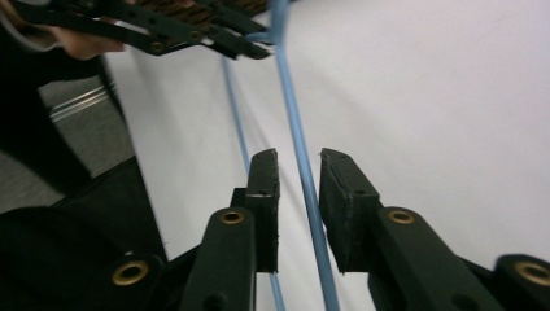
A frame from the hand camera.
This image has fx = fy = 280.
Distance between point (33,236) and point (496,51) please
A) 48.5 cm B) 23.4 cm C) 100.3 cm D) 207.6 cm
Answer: A
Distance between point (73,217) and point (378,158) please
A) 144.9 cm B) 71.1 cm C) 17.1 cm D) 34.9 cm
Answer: D
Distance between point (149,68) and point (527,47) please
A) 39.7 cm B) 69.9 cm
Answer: A
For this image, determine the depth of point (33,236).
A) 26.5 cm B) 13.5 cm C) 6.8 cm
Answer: A
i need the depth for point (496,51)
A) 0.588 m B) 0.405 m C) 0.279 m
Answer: C
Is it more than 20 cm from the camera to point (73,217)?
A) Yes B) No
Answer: A
